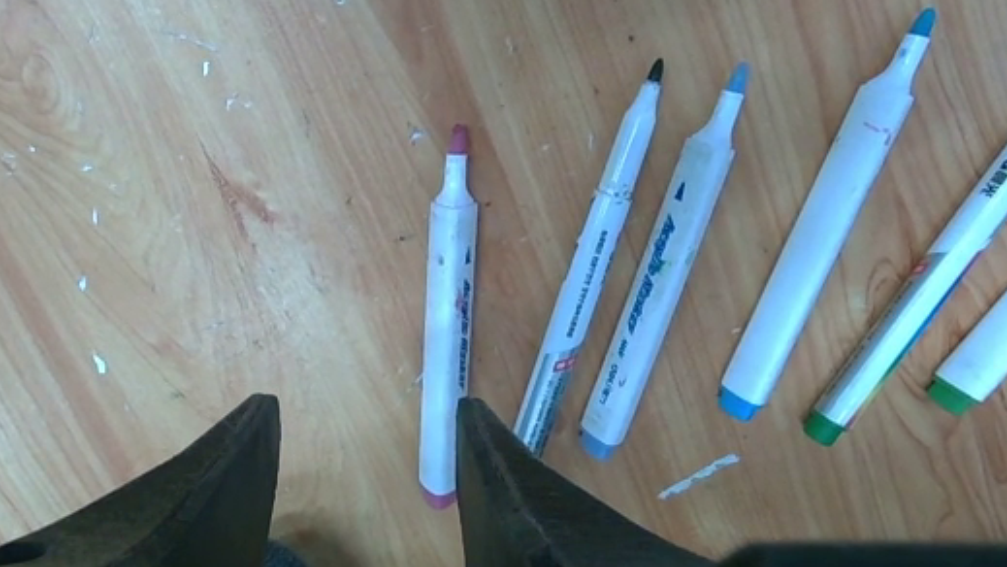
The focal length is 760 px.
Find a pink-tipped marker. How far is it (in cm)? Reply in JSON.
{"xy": [453, 210], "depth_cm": 19.7}
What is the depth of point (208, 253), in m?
0.218
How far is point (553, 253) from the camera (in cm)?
21.0
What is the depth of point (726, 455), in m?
0.226
